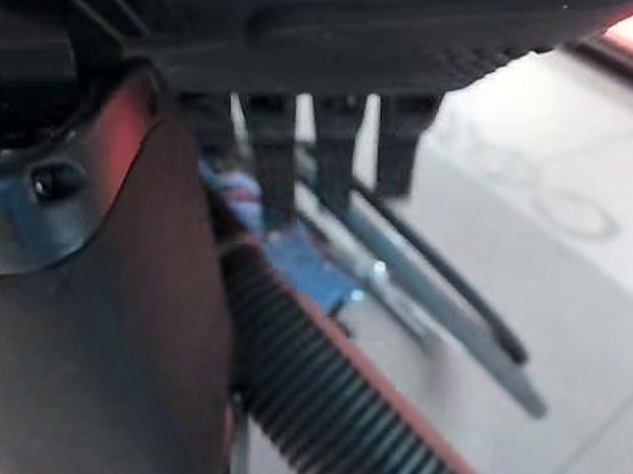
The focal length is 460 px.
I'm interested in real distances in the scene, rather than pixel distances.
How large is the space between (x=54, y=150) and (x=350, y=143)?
0.296 ft

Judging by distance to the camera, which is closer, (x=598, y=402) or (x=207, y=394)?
(x=207, y=394)

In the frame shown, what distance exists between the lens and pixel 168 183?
65 millimetres

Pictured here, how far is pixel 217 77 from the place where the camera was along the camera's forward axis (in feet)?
0.236

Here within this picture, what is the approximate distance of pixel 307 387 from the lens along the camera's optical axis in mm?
79

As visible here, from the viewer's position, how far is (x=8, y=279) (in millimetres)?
49

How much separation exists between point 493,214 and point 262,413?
697 millimetres

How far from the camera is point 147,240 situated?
0.061 metres

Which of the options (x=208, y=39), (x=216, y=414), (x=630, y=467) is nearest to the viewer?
(x=208, y=39)

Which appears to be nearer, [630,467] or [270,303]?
[270,303]

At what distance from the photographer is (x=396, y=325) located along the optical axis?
70.7 cm

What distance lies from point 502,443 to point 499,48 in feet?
2.183

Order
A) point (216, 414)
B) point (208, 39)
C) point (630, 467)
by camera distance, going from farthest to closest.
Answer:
point (630, 467)
point (216, 414)
point (208, 39)

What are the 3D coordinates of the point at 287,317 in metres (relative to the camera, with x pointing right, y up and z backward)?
(-0.006, -0.016, -0.089)

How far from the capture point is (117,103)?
0.181ft

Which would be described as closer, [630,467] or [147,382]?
[147,382]

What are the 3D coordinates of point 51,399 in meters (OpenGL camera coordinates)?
(-0.035, -0.022, -0.060)

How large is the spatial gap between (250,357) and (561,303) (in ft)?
2.199

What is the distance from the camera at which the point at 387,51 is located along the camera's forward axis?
2.55 inches

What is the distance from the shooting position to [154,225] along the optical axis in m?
0.062

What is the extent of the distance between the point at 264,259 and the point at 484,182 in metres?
0.698

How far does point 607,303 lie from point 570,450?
0.641 ft

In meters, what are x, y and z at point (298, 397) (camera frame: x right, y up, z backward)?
(-0.003, -0.027, -0.078)
